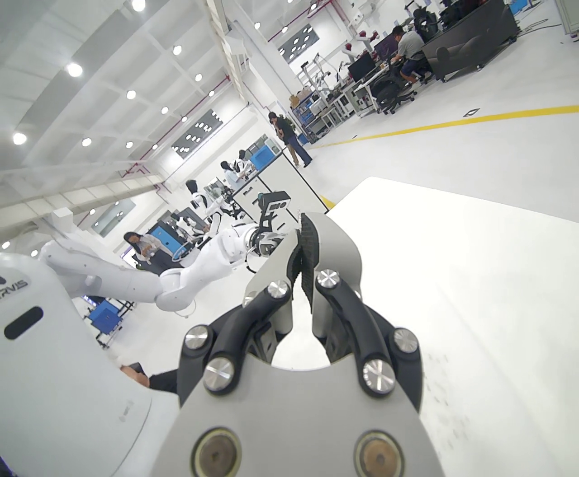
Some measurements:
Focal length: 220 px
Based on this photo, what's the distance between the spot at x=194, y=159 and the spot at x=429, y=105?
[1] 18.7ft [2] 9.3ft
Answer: [1] 18.7ft
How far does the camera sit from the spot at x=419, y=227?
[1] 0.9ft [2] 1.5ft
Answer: [2] 1.5ft
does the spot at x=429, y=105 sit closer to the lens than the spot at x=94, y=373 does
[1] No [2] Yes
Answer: [1] No
